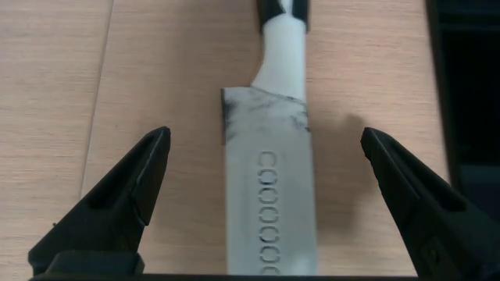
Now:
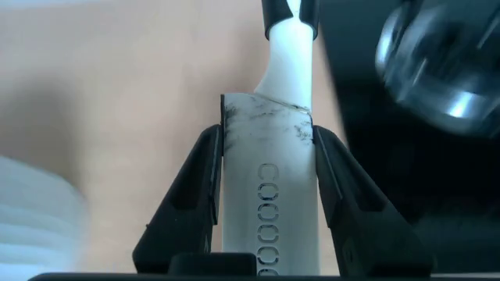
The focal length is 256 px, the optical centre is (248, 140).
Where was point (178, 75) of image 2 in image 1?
out of view
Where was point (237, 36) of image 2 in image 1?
out of view
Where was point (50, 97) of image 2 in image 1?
out of view
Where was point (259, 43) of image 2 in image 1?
out of view
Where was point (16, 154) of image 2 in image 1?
out of view
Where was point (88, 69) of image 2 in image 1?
out of view
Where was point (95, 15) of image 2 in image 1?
out of view
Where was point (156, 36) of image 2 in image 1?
out of view
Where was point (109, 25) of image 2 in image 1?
out of view
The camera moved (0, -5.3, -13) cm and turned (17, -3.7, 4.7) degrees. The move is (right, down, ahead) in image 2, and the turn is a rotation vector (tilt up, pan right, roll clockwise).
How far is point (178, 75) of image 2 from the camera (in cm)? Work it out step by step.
Match in image 1: out of view, so can't triangulate
Depth by eye ≈ 35.1 cm
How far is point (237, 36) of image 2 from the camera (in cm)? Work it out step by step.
Match in image 1: out of view, so can't triangulate
Depth by eye ≈ 37.6 cm
